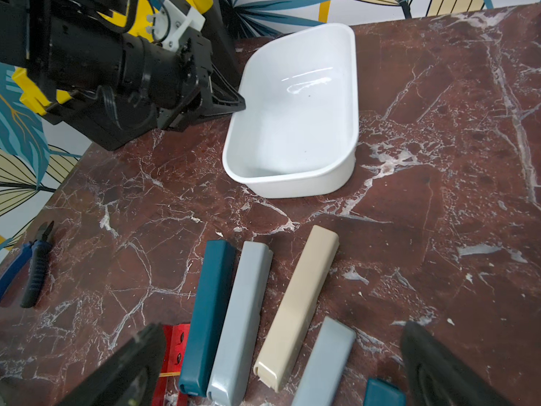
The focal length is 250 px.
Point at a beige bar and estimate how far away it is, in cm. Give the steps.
Pixel: (280, 350)
Opposite edges: (281, 301), (312, 315)
Size in the image = √((312 − 281)² + (315 − 301)²) = 34 px
Actual size ≈ 3.1 cm
Distance from the camera = focal length × actual size ÷ size in the image = 250 × 3.1 ÷ 34 = 22.8 cm
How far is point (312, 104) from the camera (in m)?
0.367
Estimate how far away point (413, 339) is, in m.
0.087
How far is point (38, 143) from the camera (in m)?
0.555
